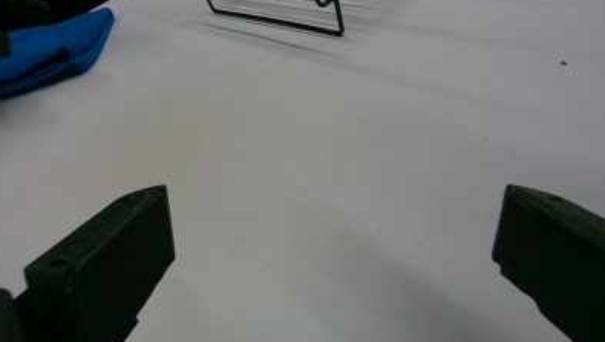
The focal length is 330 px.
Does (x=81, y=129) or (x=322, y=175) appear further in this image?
(x=81, y=129)

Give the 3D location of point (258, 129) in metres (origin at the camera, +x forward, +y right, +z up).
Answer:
(0.235, -0.031, 0.029)

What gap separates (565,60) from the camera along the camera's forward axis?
0.669ft

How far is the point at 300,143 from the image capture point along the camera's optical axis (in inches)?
8.48

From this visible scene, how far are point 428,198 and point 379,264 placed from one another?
4.3cm

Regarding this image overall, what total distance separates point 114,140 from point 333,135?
0.612 ft

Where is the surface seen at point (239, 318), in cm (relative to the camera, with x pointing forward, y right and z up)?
(15.1, -2.9, -6.7)

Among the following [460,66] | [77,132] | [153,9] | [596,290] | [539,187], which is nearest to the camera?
[596,290]

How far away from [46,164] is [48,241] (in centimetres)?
9.4

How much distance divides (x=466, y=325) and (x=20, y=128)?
0.417m

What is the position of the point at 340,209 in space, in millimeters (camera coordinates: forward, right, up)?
(175, 20, -20)

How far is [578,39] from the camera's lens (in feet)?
0.698

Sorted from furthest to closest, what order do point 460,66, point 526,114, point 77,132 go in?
point 77,132 > point 460,66 > point 526,114

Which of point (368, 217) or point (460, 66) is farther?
point (460, 66)

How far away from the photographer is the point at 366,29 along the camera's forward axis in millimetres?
286

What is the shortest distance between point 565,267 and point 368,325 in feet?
0.276

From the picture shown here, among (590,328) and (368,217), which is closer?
(590,328)

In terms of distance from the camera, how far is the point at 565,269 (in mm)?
68

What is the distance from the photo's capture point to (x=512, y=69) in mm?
211

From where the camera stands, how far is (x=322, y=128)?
0.720ft

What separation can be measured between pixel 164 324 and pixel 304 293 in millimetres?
69

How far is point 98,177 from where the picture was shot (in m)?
0.247

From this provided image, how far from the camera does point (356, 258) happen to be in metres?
0.155
